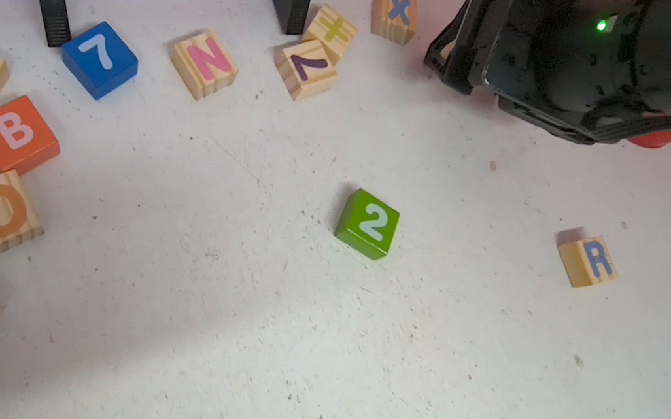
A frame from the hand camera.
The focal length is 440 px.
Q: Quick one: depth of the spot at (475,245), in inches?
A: About 12.8 inches
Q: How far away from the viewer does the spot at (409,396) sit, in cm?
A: About 26.8 centimeters
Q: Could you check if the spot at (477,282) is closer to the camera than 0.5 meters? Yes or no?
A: Yes
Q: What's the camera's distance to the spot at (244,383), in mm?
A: About 222 millimeters
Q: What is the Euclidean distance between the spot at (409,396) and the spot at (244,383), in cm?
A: About 10.0 centimeters
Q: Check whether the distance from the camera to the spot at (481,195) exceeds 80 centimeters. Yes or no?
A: No
